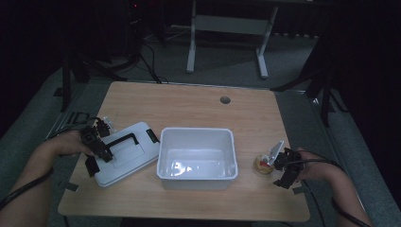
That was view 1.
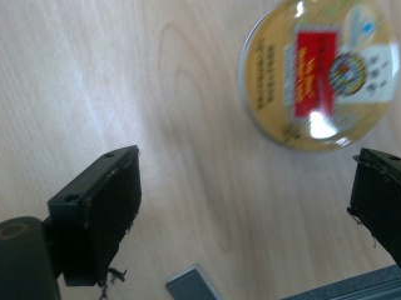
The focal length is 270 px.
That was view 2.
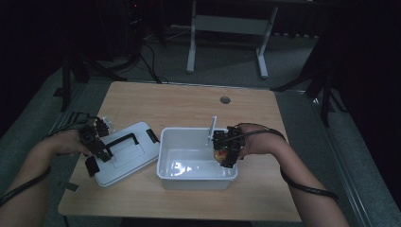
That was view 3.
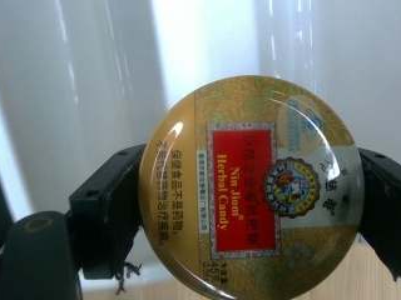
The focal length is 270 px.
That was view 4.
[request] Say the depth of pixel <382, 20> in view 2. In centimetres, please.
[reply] ~11.1 cm.
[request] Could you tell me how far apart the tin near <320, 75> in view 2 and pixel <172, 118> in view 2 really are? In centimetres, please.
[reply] ~7.3 cm.
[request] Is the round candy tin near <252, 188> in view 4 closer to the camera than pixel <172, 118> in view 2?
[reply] Yes.
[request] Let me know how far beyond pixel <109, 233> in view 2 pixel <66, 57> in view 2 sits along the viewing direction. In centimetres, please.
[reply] ~5.8 cm.
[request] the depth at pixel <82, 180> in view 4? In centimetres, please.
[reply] ~23.1 cm.
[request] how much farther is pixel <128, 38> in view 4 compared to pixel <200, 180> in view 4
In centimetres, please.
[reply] ~12.6 cm.
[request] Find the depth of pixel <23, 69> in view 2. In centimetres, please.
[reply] ~13.5 cm.
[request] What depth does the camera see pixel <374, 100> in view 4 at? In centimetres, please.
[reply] ~22.4 cm.
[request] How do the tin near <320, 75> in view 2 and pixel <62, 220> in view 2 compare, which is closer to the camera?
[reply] Pixel <62, 220> in view 2.
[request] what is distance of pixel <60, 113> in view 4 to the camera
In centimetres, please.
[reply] ~21.7 cm.
